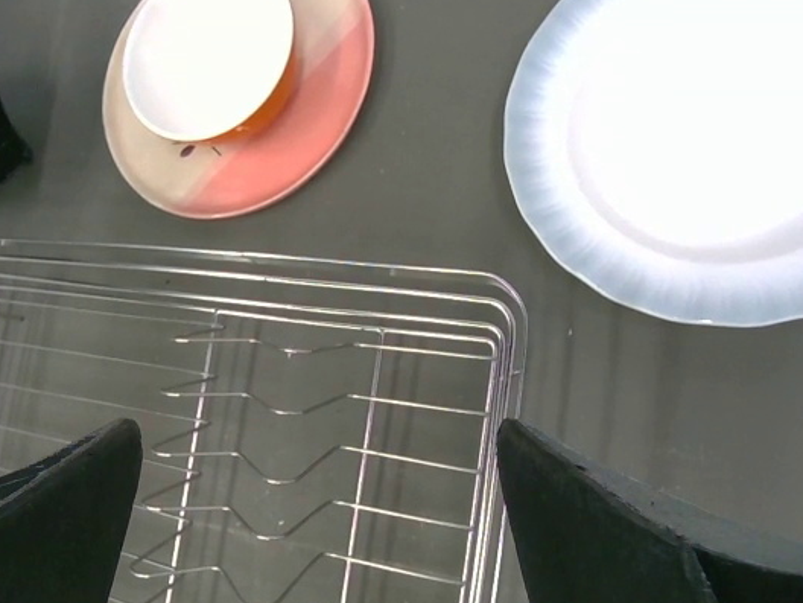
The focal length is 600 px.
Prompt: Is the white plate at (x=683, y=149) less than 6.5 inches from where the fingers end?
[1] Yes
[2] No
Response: 2

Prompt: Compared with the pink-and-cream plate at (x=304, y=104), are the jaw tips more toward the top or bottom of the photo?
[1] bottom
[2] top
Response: 1

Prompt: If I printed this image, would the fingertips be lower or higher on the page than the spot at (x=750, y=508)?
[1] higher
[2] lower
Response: 1

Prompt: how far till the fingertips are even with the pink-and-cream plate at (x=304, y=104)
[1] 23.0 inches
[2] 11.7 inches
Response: 2

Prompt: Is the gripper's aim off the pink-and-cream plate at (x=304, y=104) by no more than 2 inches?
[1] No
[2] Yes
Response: 1

